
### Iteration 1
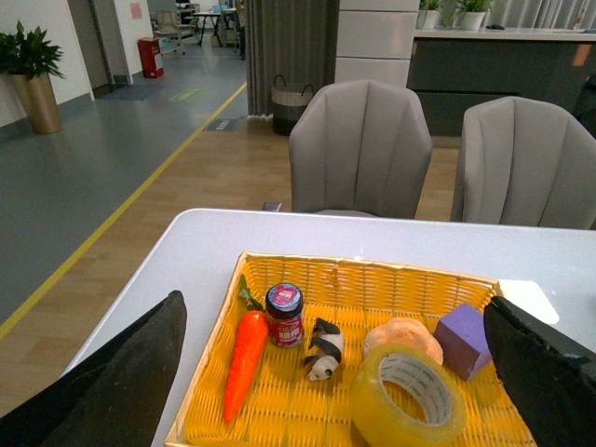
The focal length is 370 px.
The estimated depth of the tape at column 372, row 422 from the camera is 355 mm.
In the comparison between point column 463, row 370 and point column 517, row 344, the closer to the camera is point column 517, row 344.
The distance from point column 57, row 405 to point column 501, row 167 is 1099 mm.
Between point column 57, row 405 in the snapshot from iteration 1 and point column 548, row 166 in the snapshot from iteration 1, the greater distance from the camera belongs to point column 548, row 166 in the snapshot from iteration 1.
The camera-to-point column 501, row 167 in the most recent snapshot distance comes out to 975 mm.

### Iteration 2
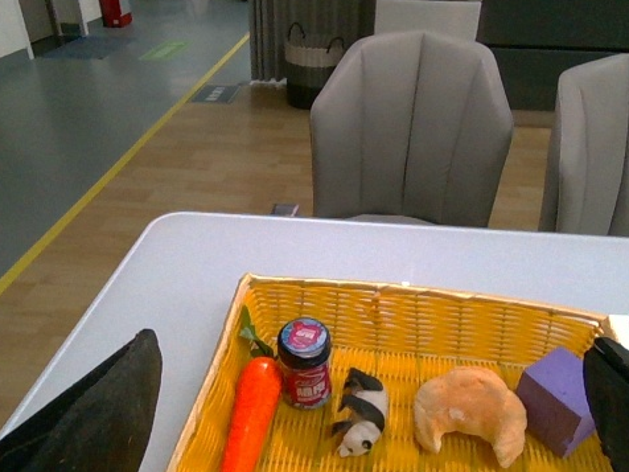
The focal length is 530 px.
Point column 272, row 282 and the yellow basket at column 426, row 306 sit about 161 mm from each other.
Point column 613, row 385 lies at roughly 89 mm from the camera.
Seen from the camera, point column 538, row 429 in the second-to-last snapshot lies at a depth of 79 mm.
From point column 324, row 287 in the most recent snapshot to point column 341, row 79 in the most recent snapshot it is 577 mm.
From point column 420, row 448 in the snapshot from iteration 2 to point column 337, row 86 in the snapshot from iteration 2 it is 725 mm.
